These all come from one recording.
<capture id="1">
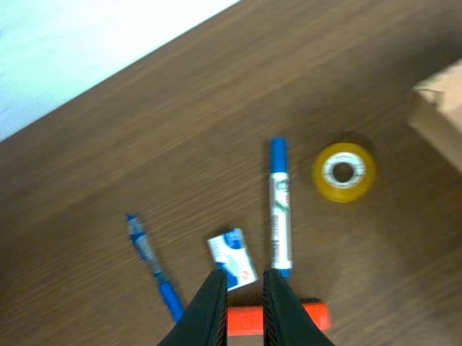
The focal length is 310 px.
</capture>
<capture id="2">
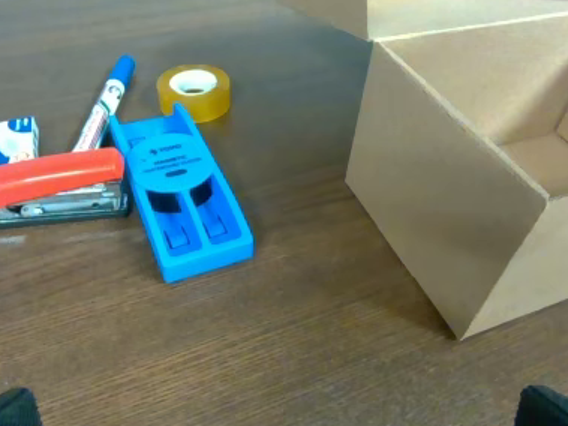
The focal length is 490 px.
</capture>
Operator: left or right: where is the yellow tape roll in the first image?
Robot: right
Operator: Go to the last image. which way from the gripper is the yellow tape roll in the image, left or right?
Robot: left
